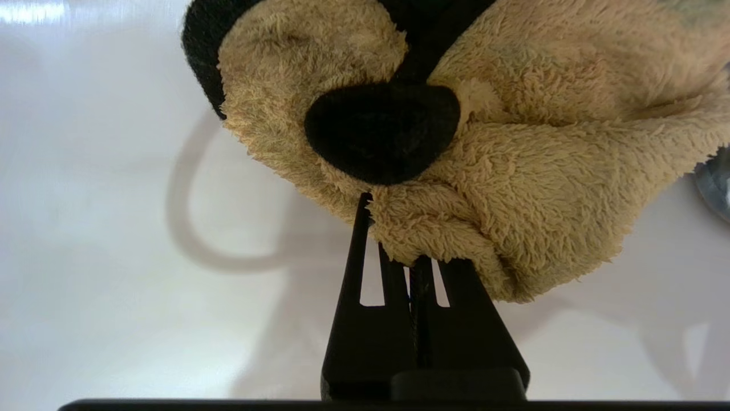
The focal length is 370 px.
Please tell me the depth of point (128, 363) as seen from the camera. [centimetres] 18.6 cm
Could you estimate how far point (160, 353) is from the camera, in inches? 7.3 in
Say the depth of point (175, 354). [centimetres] 18.6 cm
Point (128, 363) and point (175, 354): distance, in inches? 1.0 in
